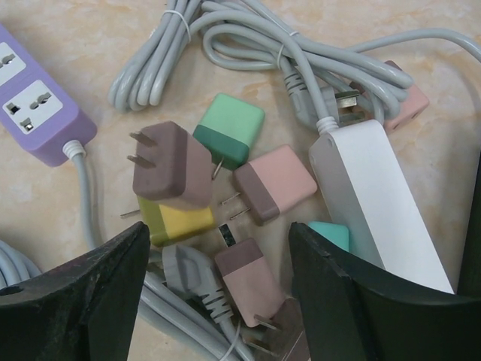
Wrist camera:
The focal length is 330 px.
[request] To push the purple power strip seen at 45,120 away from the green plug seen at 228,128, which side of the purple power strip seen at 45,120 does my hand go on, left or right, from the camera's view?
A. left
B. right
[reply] B.
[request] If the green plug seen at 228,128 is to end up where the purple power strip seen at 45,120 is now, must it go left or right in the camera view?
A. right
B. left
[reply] B.
